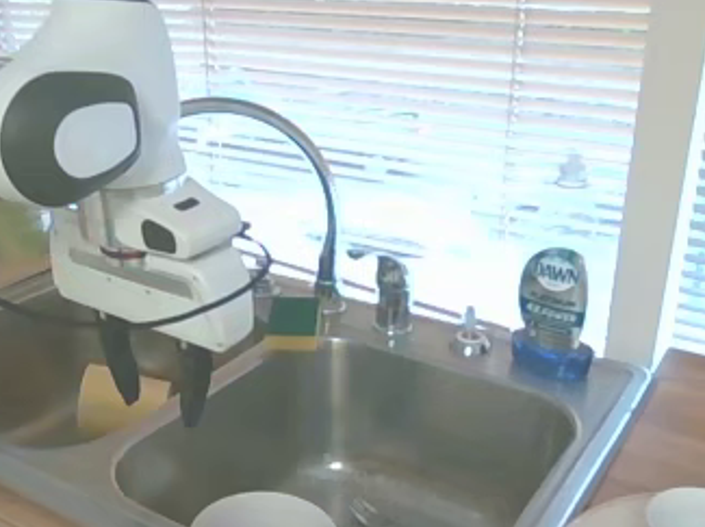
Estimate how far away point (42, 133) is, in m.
0.515
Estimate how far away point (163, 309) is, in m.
0.667
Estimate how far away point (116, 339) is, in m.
0.739
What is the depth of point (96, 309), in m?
0.736
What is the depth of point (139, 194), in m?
0.619
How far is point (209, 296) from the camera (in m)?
0.620
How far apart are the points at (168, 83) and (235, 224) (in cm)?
11.1
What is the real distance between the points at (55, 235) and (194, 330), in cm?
16.1
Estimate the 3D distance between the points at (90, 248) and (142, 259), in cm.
6.6
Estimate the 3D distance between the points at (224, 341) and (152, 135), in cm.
15.8
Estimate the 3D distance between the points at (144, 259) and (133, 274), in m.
0.028
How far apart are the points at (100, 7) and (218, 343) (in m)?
0.248
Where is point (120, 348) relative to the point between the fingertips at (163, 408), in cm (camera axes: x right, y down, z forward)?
-3.7, -5.4, -0.8
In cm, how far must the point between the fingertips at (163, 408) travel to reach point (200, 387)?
6.7
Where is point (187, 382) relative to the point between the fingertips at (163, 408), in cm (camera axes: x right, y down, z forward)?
2.8, -2.7, -5.6
